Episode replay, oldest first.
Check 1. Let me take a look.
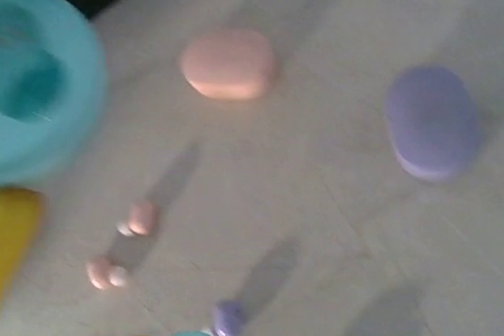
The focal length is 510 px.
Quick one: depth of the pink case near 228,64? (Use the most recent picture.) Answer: ~317 millimetres.
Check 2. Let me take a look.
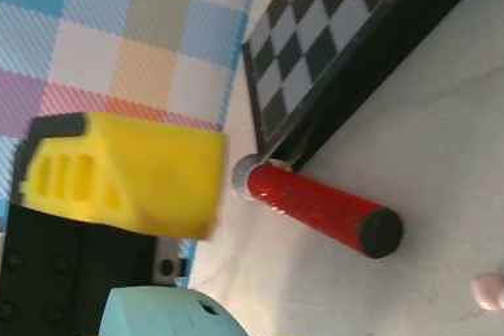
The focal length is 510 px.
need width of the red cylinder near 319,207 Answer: ~37 millimetres.
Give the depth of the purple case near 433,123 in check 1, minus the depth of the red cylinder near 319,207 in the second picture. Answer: -156 millimetres.
